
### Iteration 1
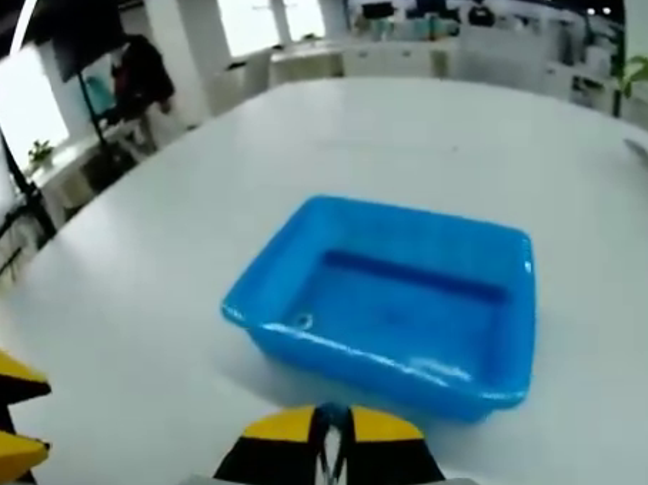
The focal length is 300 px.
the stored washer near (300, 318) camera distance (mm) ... 215
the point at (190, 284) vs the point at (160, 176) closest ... point at (190, 284)
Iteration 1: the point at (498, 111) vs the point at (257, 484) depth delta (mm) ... 470

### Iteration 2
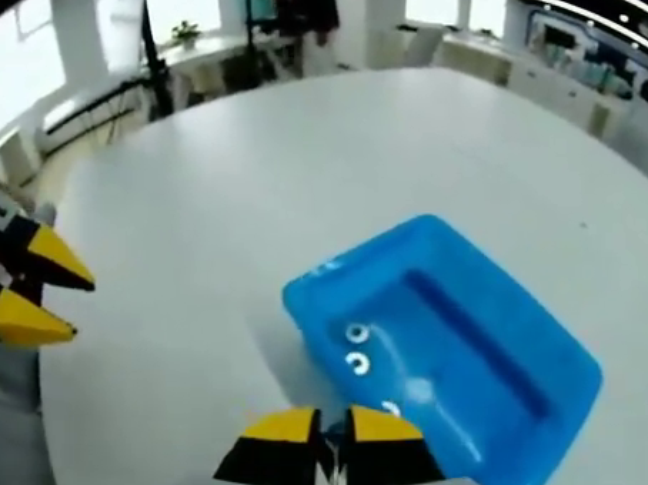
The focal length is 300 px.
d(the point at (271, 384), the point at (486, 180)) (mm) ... 341
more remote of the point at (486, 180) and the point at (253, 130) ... point at (253, 130)
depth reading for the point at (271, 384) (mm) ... 177
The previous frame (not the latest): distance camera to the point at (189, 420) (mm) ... 163
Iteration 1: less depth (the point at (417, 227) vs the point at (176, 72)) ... point at (417, 227)

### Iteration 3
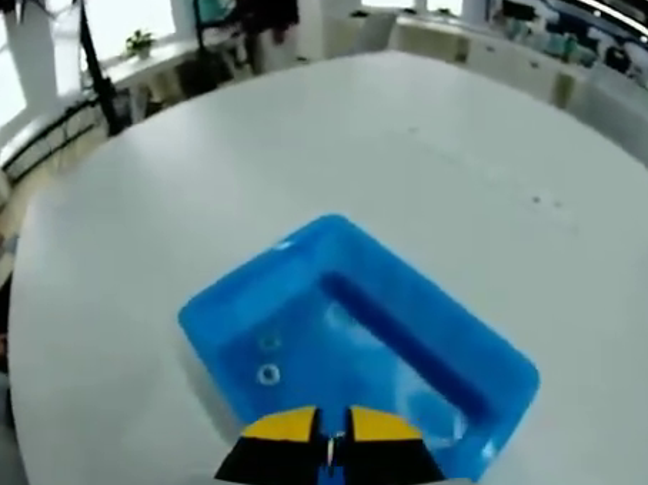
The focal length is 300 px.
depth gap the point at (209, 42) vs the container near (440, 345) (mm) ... 1428
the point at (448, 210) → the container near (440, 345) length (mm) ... 162
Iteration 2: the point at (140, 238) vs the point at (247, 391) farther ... point at (140, 238)
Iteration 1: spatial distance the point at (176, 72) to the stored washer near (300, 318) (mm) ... 4032
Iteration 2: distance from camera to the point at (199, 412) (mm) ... 160
